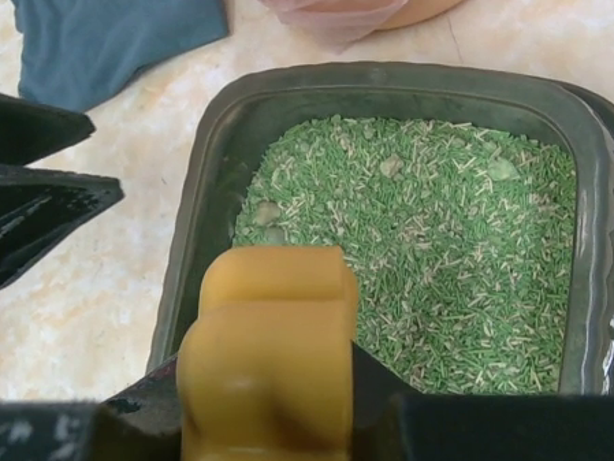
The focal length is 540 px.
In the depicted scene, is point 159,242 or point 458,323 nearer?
point 458,323

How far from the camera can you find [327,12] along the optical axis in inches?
13.80

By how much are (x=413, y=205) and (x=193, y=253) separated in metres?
0.14

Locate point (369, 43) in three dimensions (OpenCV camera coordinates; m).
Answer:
(0.047, -0.140, 0.401)

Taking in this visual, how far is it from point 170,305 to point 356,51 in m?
0.23

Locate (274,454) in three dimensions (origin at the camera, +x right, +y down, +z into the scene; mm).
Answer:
(-4, 25, 60)

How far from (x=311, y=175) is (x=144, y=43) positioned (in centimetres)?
22.4

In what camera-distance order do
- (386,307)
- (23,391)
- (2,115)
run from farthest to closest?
(23,391) → (386,307) → (2,115)

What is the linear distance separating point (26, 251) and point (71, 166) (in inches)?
11.51

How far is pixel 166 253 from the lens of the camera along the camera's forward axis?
0.45 metres

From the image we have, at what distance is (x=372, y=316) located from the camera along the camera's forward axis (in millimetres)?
335

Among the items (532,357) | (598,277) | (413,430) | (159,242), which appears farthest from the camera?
(159,242)

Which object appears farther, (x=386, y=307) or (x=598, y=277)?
(x=386, y=307)

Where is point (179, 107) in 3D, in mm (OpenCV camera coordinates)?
(-113, -109, 472)

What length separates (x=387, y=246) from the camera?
1.165 feet

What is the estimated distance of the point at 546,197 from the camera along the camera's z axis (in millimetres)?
306

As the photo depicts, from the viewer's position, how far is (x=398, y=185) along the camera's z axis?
0.35 metres

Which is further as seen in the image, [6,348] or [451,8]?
[6,348]

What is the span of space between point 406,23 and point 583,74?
0.393 feet

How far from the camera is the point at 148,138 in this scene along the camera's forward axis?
0.48 meters

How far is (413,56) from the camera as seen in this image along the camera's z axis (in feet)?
1.26

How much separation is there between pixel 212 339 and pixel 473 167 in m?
0.29

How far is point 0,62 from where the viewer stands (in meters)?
0.61
